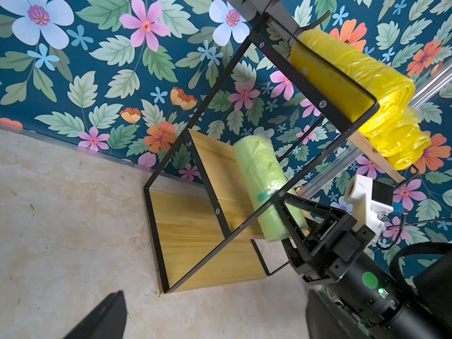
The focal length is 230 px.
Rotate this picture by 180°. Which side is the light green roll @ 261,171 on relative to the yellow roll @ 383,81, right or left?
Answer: right
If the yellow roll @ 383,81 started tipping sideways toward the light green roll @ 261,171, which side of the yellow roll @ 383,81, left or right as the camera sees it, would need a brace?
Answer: left
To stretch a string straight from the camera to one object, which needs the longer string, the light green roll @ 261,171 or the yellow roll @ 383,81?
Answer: the light green roll
